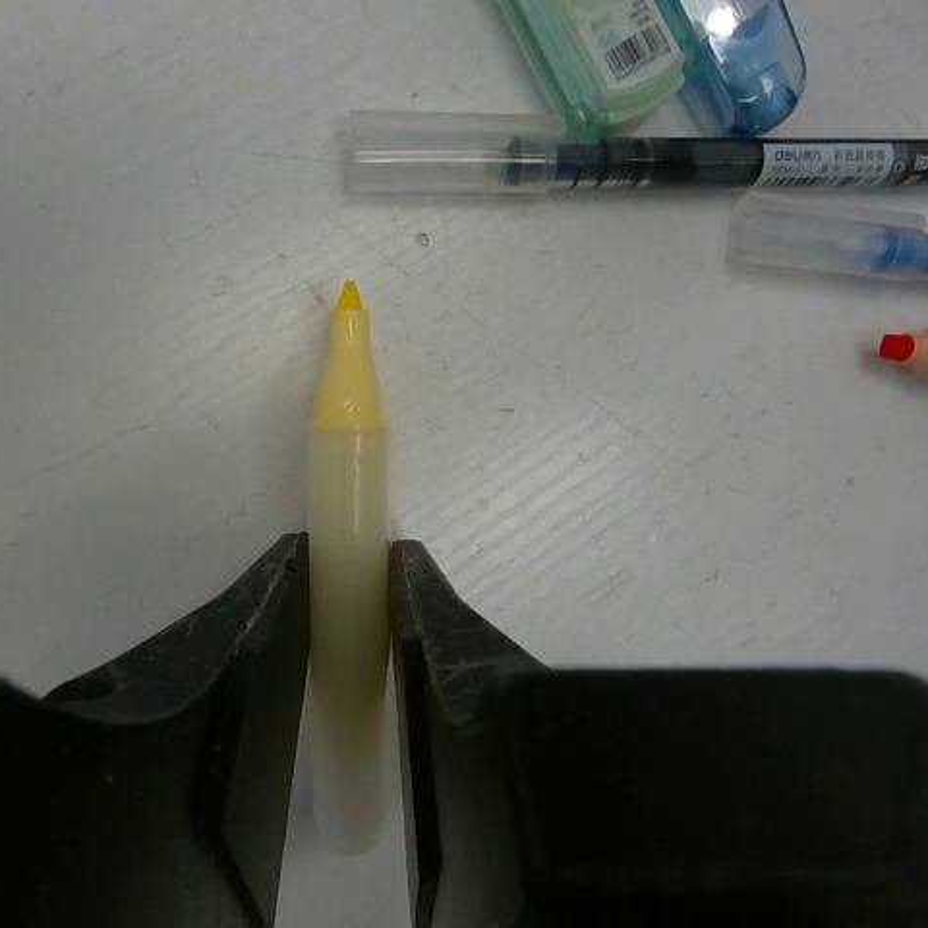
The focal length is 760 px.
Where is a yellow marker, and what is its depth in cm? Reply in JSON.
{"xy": [348, 627], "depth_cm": 14.0}
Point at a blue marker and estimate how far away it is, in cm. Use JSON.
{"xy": [774, 231], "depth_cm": 15.8}
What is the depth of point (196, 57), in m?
0.143
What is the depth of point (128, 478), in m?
0.147
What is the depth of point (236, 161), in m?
0.145
